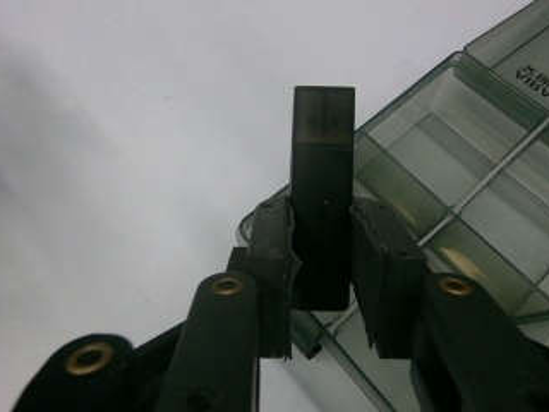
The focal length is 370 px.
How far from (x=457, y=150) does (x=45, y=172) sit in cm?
21.4

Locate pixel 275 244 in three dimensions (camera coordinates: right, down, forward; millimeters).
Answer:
(0, 8, 75)

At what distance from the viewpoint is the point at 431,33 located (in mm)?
223

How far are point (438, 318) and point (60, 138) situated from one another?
0.211m

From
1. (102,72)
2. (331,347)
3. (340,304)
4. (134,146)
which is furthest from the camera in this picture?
(102,72)

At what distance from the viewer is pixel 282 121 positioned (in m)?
0.203

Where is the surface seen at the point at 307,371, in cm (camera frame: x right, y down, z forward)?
(1.4, 6.9, 15.4)

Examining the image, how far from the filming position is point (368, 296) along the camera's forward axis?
0.078 meters

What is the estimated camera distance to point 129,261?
17.6 cm

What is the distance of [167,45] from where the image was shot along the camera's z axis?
0.228 meters

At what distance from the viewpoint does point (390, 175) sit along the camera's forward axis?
152 mm

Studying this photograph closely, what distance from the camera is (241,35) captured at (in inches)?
9.01

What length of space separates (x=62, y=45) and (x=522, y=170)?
0.891ft

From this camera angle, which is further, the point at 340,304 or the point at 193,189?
the point at 193,189

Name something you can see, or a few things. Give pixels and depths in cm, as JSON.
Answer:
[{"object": "box", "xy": [518, 181], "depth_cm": 18.0}]

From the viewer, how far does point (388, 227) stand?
0.262 ft

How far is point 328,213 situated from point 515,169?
0.477 ft

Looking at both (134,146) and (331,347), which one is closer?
(331,347)
